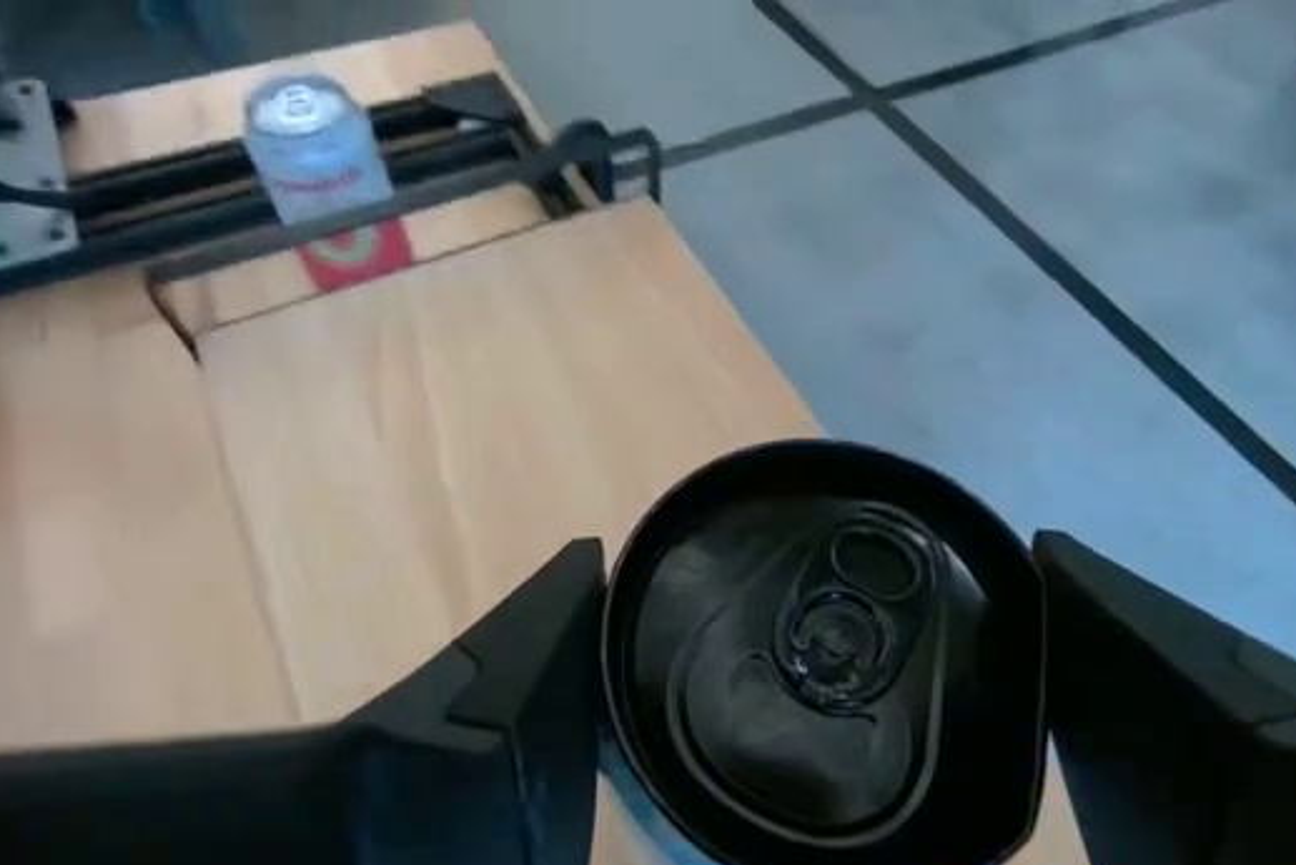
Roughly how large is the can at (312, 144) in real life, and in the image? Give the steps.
Physical span: about 6.5 cm
Edge pixels: (254, 164), (371, 125)
Span in the image = sqrt((371 - 254)^2 + (164 - 125)^2) = 123 px
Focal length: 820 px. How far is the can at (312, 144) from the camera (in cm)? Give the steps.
Distance from the camera = focal length * physical span / span in the image = 820 * 6.5 / 123 = 43.3 cm
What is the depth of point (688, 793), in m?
0.090
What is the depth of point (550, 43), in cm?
205.5
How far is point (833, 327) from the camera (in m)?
1.557
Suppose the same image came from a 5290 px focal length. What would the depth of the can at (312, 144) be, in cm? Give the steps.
Distance from the camera = focal length * physical span / span in the image = 5290 * 6.5 / 123 = 279.6 cm
